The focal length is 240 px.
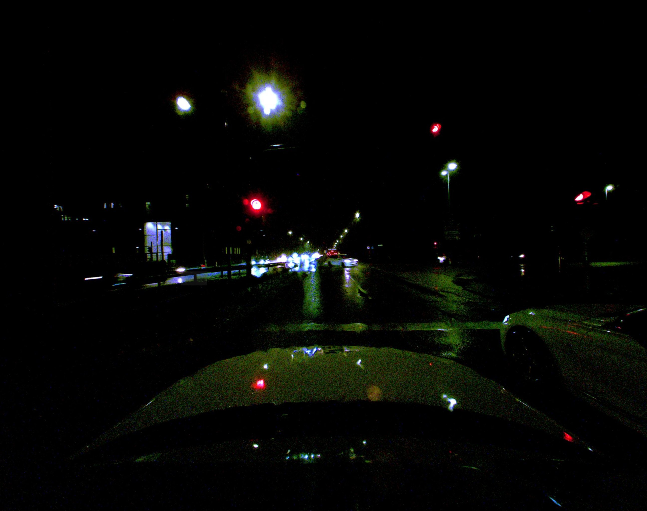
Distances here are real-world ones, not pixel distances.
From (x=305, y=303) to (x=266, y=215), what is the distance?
358 centimetres

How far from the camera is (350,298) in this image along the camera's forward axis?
8499 millimetres

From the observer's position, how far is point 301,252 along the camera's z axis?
4223cm

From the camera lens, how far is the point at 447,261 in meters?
31.3

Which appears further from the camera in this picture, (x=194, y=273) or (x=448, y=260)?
(x=448, y=260)

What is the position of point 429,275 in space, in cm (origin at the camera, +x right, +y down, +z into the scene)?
(654, 137, 1555)

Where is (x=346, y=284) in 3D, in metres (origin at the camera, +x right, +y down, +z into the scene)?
(0.92, 1.52, 12.18)

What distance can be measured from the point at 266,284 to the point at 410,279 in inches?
318

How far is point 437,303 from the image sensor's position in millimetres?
7350

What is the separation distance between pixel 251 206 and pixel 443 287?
8517 millimetres

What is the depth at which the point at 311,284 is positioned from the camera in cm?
1261

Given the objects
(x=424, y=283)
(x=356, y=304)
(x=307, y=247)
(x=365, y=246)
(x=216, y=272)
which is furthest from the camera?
(x=365, y=246)

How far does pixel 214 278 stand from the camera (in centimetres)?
1436

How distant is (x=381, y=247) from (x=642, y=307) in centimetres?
4472

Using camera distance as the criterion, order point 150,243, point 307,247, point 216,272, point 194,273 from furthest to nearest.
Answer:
1. point 307,247
2. point 150,243
3. point 216,272
4. point 194,273

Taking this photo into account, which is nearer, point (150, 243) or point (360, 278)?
point (360, 278)

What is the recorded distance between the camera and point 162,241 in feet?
93.5

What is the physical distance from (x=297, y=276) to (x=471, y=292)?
9.33 meters

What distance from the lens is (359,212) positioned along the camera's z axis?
58697 mm

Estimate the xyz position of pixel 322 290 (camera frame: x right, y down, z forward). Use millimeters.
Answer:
(-223, 1562, 10638)

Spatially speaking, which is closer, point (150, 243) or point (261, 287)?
point (261, 287)

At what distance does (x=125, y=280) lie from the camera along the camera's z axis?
9607 millimetres

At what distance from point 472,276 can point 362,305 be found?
1062 centimetres
